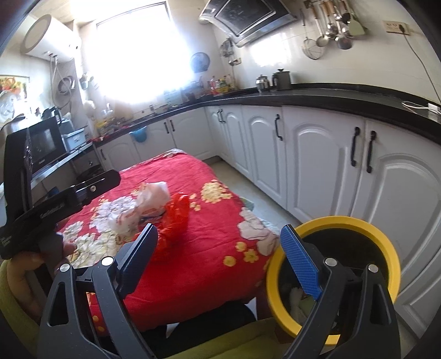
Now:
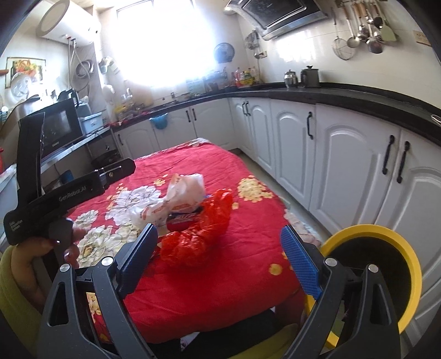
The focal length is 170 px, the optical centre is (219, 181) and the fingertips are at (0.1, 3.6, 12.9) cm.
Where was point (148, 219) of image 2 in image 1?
[123, 224]
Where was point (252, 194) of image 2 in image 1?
[212, 196]
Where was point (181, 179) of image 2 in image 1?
[147, 187]
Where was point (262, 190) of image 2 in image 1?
[221, 192]
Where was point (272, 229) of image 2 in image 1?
[227, 226]
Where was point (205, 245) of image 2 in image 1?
[166, 241]
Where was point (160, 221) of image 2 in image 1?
[134, 225]
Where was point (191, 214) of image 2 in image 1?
[158, 217]
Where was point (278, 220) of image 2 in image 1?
[234, 217]
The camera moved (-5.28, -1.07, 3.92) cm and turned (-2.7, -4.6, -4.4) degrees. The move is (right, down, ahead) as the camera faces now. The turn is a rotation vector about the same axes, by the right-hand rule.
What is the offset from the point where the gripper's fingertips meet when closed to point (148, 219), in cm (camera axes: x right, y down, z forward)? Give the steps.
Match in image 1: (123, 224)
Lens distortion: too large to triangulate
Depth ≈ 29.4 cm
Right of the camera ≈ -13.4 cm
Down from the camera ≈ 7.1 cm
From the fingertips = (right, down, depth) − fingertips = (-13.4, 7.1, 29.4) − (0.1, 3.6, 12.9) = (-13.5, 3.5, 16.5) cm
Would the fingertips close on that exact spot? no
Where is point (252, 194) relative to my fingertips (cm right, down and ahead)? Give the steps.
Match in image 1: (212, 196)
Lens distortion: small
With the camera's turn undone = (212, 196) rotated by (2.7, 4.6, 4.4) degrees = (225, 188)
Parallax in x = 225 − 252 = -27 px
Pixels from centre = 225 − 219 = 6 px
Depth = (focal length × move right − pixels from centre × move ahead) ÷ parallax = (170 × (-5.28) − 6 × 3.92) ÷ (-27) = (-897.6 − 23.52) ÷ (-27) = -921.12 ÷ (-27) = 34.1 cm
Right of the camera ≈ 6.8 cm
Down from the camera ≈ 2.7 cm
From the fingertips = (right, down, depth) − fingertips = (6.8, 2.7, 34.1) − (0.1, 3.6, 12.9) = (6.7, -0.9, 21.2) cm
Would the fingertips close on that exact spot? no
